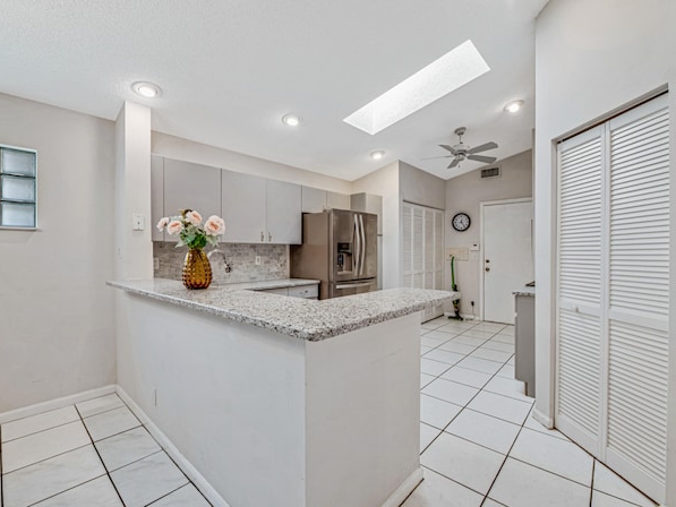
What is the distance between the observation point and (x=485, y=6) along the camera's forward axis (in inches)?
83.5

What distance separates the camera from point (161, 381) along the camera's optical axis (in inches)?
76.3

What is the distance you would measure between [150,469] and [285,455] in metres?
1.21

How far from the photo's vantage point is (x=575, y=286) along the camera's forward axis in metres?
2.04

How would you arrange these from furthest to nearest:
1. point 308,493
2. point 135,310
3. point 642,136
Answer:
point 135,310 → point 642,136 → point 308,493

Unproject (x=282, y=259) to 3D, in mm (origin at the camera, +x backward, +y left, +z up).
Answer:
(-4161, 749, -83)

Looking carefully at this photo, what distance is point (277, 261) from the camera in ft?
13.5

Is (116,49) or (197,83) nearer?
(116,49)

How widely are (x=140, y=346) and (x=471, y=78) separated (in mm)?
3565

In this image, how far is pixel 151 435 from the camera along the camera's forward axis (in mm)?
2070

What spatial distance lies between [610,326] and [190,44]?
307 cm

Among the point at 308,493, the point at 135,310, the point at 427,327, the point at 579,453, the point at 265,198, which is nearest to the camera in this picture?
the point at 308,493

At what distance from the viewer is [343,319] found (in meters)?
1.04

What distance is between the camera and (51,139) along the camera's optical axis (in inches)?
95.8

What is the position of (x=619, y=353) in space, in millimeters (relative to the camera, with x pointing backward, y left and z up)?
(-1763, -1566, -557)

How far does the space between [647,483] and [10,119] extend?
457 cm

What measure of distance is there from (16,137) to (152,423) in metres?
2.34

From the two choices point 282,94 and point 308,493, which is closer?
point 308,493

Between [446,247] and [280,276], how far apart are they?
3435 mm

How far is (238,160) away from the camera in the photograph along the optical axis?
3.64 m

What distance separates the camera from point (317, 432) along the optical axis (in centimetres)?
108

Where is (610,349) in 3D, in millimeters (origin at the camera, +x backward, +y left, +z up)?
(-1817, -1563, -548)

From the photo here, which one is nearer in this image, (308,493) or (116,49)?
(308,493)
